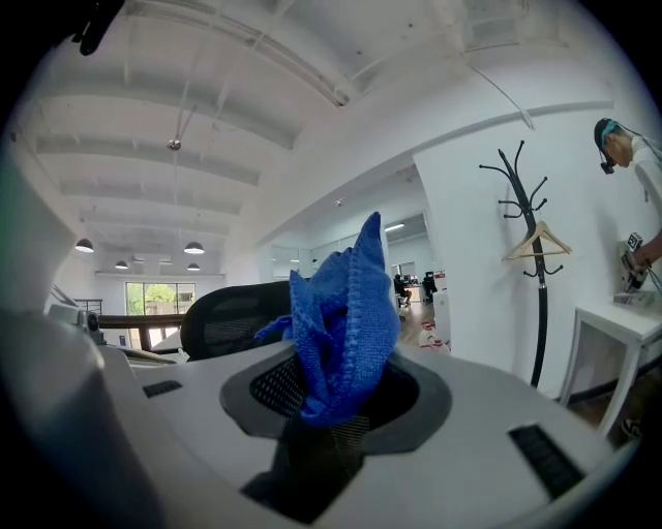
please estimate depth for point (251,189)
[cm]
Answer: 337.2
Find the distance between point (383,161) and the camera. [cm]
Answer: 125.6
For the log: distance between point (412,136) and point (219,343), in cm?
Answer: 171.8
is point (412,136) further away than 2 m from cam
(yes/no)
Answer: no
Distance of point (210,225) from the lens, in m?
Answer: 4.065
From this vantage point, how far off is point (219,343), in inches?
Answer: 8.7
